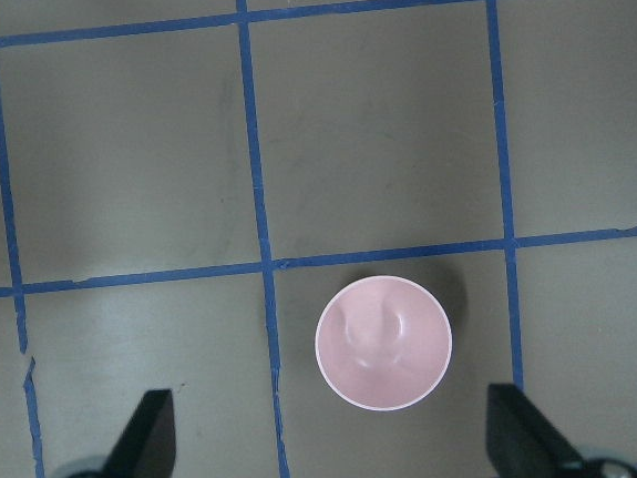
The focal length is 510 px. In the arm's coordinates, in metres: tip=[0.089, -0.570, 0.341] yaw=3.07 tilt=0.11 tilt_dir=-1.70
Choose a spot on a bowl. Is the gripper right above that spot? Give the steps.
Bowl: pixel (383, 333)
Where the gripper would land: (303, 276)
Gap right in the picture ≈ 0.076 m
Gap up in the picture ≈ -0.056 m
Picture right, in the arm's axes = (cos(yaw), sin(yaw)) = (cos(3.07), sin(3.07)) = (-0.997, 0.072)
Picture up, in the arm's axes = (-sin(yaw), cos(yaw)) = (-0.072, -0.997)
Move = gap right · picture right + gap up · picture up = 0.076 · (-0.997, 0.072) + (-0.056) · (-0.072, -0.997) = (-0.072, 0.061) m
Target = tip + move = (0.089, -0.570) + (-0.072, 0.061) = (0.017, -0.509) m
Distance to move = √((-0.072)² + 0.061²) = 0.094 m
Lined up (within 0.02 m)? 0.094 ≥ 0.02, so no
